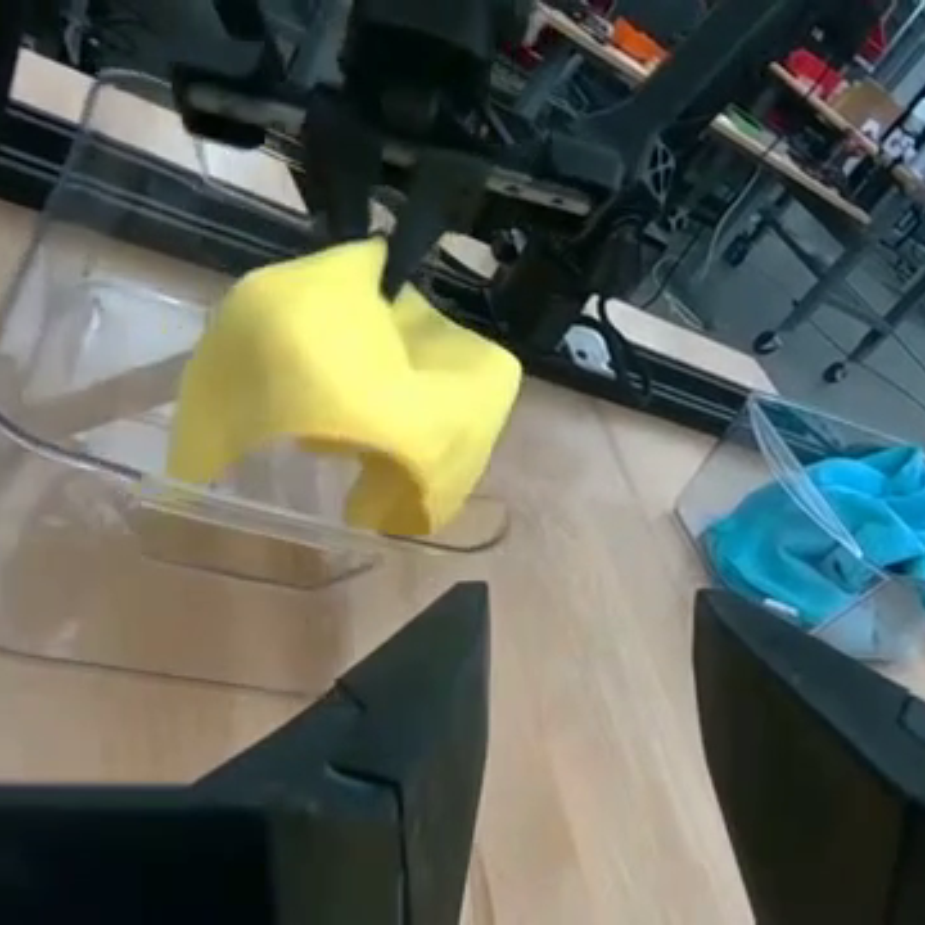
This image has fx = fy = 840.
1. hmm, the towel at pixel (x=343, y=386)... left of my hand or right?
left
